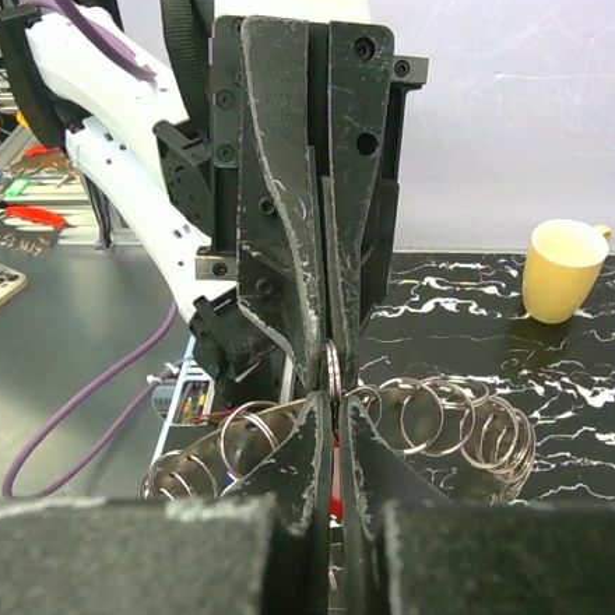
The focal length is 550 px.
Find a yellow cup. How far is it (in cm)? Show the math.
Location: (568, 250)
Opposite edges: (554, 323), (574, 222)
Span in the image = √((574 − 554)² + (323 − 222)²) = 103 px
True span ≈ 11.9 cm
Depth = focal length × true span ÷ span in the image = 550 × 11.9 ÷ 103 = 63.5 cm
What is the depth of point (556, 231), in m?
0.615
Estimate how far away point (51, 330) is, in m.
0.676
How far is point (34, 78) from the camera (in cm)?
43.3
